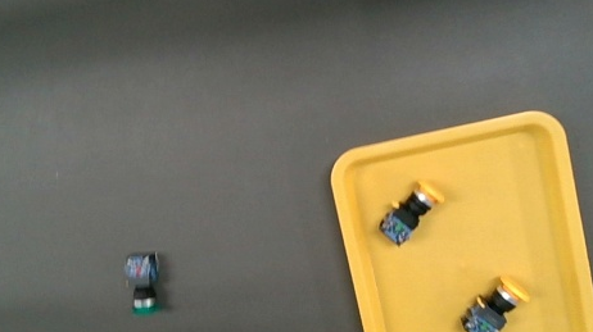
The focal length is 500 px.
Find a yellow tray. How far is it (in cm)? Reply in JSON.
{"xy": [507, 221], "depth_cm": 59.3}
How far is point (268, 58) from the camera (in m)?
0.62
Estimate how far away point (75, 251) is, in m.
0.70
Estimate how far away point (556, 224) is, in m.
0.58
